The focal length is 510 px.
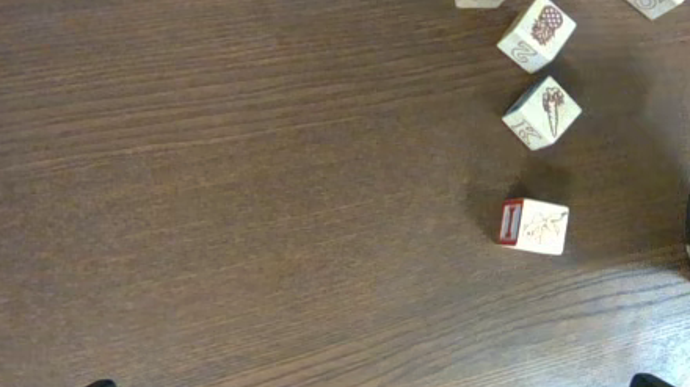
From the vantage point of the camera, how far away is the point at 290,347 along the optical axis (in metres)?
0.31

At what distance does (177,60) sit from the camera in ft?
1.03

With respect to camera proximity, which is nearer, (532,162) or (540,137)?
(540,137)

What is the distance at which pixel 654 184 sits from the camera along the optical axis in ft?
1.13

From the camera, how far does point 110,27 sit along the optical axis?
31.3cm

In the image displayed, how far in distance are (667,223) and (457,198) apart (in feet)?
0.52

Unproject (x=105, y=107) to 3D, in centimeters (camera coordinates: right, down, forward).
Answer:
(-13.8, -5.0, 30.9)

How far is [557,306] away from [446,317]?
78 millimetres

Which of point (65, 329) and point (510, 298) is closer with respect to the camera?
point (65, 329)

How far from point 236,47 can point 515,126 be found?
181 mm

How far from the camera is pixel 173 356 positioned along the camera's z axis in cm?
30.0

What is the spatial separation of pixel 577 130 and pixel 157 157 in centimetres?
27.2

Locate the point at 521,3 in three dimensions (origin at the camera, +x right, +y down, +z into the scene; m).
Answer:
(0.120, -0.128, 0.345)

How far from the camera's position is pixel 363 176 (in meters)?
0.32

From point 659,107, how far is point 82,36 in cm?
37.9

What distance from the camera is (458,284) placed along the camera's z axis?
1.059ft

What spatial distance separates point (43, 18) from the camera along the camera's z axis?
30.9 cm

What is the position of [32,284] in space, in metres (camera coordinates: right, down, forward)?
(-0.176, 0.052, 0.295)

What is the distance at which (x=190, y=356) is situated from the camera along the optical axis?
301mm

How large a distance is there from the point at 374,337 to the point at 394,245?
0.195ft

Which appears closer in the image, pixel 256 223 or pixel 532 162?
pixel 256 223
